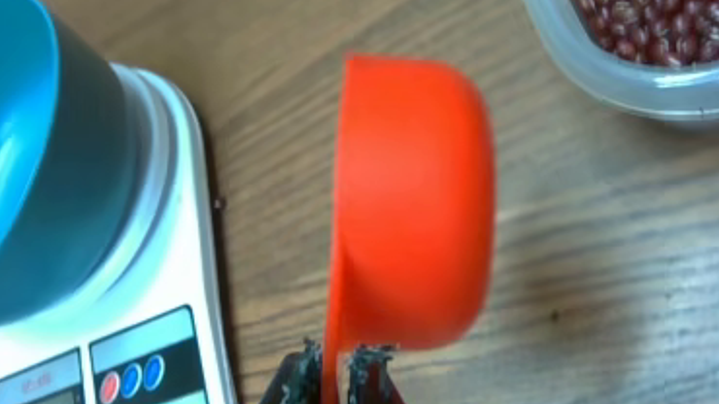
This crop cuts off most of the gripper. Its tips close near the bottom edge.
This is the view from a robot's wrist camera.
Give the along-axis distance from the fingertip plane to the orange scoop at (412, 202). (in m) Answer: 0.011
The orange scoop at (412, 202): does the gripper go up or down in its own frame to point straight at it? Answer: up
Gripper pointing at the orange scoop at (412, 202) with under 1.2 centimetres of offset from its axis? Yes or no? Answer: no
